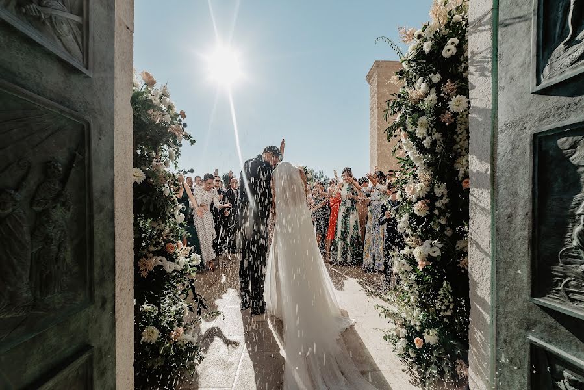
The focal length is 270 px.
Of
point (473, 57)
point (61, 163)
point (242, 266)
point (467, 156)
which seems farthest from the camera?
point (242, 266)

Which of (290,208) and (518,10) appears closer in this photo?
(518,10)

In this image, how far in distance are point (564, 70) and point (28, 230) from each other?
7.99ft

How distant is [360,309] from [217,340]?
221 cm

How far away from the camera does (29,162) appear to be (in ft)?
3.39

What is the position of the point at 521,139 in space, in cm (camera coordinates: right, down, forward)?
(127, -31, 146)

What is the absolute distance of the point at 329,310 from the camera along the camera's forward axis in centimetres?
342

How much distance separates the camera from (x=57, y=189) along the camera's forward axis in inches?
44.9

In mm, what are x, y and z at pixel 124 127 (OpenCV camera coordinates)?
(-1102, -446, 1744)

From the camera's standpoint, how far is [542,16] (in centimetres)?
134

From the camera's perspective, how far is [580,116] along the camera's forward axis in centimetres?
118

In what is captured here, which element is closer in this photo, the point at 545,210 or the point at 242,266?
the point at 545,210

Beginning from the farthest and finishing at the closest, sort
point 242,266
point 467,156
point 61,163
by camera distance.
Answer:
1. point 242,266
2. point 467,156
3. point 61,163

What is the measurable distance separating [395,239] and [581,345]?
3.99 m

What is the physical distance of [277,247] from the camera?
12.1ft

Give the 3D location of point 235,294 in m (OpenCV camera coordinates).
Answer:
(-1.07, 1.89, 5.04)

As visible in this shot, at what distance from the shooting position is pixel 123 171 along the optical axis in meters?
1.72

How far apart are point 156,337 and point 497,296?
2664mm

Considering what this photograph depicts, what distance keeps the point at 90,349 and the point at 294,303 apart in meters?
2.15

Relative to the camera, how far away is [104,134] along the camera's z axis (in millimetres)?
1478

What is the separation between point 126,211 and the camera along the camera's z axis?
5.80ft

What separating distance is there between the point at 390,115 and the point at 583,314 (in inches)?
96.3

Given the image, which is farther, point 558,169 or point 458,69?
point 458,69
